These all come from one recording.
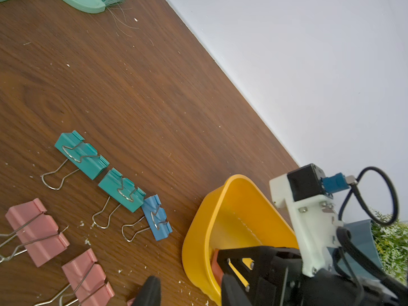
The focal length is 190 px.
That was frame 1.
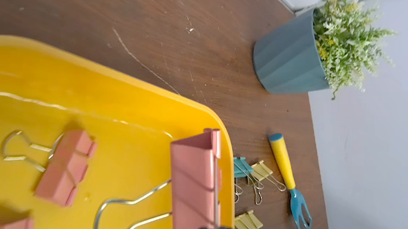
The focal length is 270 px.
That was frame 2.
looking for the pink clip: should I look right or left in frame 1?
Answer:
Left
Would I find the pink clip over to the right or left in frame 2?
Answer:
Left
